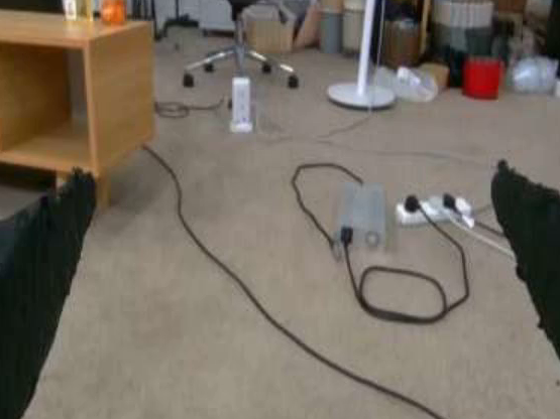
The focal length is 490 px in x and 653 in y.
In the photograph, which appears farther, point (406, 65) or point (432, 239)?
point (406, 65)

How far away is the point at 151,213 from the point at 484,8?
2.34 meters

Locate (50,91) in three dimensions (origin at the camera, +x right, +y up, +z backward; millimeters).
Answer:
(-652, 253, -1363)

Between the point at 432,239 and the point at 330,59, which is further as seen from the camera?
the point at 330,59

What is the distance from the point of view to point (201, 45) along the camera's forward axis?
11.136 ft

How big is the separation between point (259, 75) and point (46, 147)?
5.658 ft

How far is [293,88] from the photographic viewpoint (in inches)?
102.47

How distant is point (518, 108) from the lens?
247.2 cm

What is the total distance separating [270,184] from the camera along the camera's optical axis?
1.57m

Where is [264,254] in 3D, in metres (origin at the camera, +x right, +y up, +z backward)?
(-0.038, -0.083, -1.228)

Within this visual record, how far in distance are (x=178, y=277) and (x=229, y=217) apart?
29.1cm

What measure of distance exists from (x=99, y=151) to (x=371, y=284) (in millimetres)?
678

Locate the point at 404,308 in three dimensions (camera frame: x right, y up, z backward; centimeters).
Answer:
(26.4, -15.9, -106.9)

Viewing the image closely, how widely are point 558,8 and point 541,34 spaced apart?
0.39 metres

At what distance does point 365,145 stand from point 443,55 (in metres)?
1.27

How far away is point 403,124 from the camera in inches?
85.35

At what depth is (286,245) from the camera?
1.27 metres

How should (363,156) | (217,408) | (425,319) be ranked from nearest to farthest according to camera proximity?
1. (217,408)
2. (425,319)
3. (363,156)

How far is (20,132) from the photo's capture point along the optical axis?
126.6cm

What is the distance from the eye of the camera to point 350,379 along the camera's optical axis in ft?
2.94

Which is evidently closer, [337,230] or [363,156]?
[337,230]

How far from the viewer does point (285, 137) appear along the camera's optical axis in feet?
6.43

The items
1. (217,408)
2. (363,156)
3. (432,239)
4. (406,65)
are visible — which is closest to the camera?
(217,408)
